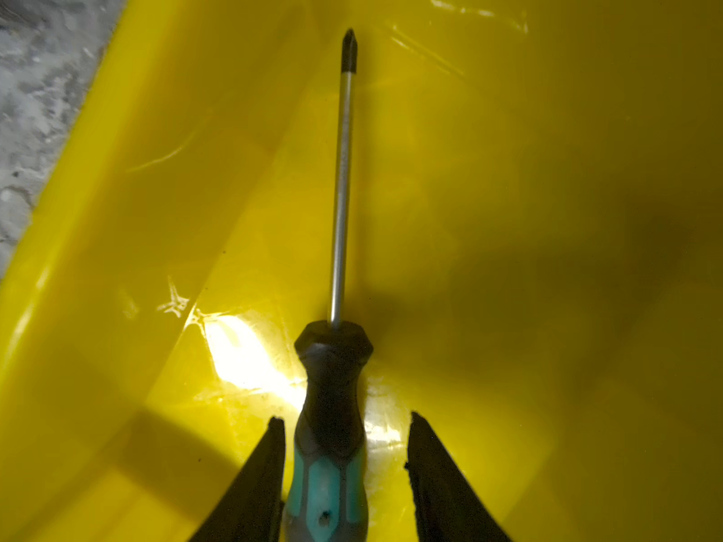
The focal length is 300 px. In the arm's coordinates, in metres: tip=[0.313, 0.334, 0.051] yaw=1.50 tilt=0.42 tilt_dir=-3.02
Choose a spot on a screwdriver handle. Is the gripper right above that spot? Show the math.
Screwdriver handle: pixel (326, 509)
Where the gripper would land: (350, 413)
Error right in the image ≈ -0.008 m
Error up in the image ≈ -0.027 m
Image right, in the arm's axes = (cos(yaw), sin(yaw)) = (cos(1.50), sin(1.50)) = (0.071, 0.997)
Image up, in the arm's axes = (-sin(yaw), cos(yaw)) = (-0.997, 0.071)
Move = error right × image right + error up × image up = -0.008 × (0.071, 0.997) + (-0.027) × (-0.997, 0.071) = (0.026, -0.010) m
New position = tip + move = (0.313, 0.334) + (0.026, -0.010) = (0.339, 0.324) m
Distance to move = √(0.026² + (-0.010)²) = 0.028 m
Lined up (within 0.02 m)? 0.028 ≥ 0.02, so no
